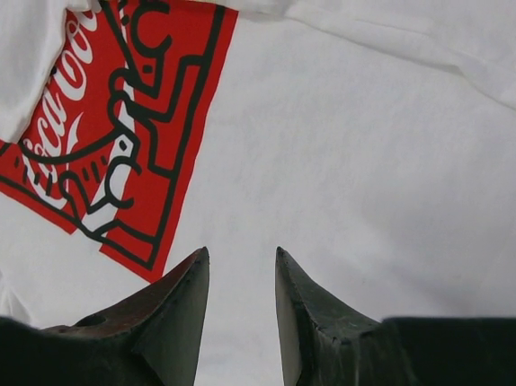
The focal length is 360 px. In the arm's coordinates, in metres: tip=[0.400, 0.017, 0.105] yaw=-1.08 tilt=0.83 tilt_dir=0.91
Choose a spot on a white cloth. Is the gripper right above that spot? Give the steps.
White cloth: at (11, 39)
Spot straight below the gripper: (303, 224)
Offset right in the image: about -0.271 m
Offset up in the image: about 0.151 m
Image right, in the arm's axes = (cos(yaw), sin(yaw)) = (cos(-1.08), sin(-1.08)) = (0.471, -0.882)
Image up, in the arm's axes = (-sin(yaw), cos(yaw)) = (0.882, 0.471)
Move = offset right * image right + offset up * image up = -0.271 * (0.471, -0.882) + 0.151 * (0.882, 0.471) = (0.006, 0.310) m
New position = tip + move = (0.400, 0.017) + (0.006, 0.310) = (0.406, 0.327) m
Distance to move = sqrt(0.006^2 + 0.310^2) = 0.310 m
Lined up (within 0.02 m)? 0.310 >= 0.02, so no
